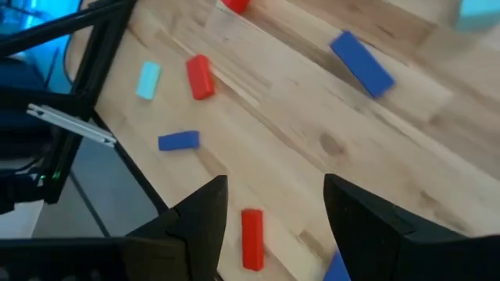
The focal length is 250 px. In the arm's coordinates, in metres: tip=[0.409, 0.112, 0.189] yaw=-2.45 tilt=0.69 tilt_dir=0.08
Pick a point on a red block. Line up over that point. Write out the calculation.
Red block: at (252, 225)
Spot straight below the gripper: (365, 161)
Gap right in the picture ≈ -0.133 m
Gap up in the picture ≈ -0.087 m
Picture right, in the arm's axes = (cos(yaw), sin(yaw)) = (cos(-2.45), sin(-2.45)) = (-0.770, -0.638)
Picture up, in the arm's axes = (-sin(yaw), cos(yaw)) = (0.638, -0.770)
Move = gap right * picture right + gap up * picture up = -0.133 * (-0.770, -0.638) + (-0.087) * (0.638, -0.770) = (0.047, 0.152) m
Target = tip + move = (0.409, 0.112) + (0.047, 0.152) = (0.456, 0.264) m
Distance to move = sqrt(0.047^2 + 0.152^2) = 0.159 m
Lined up before the move (within 0.02 m)? 0.159 >= 0.02, so no
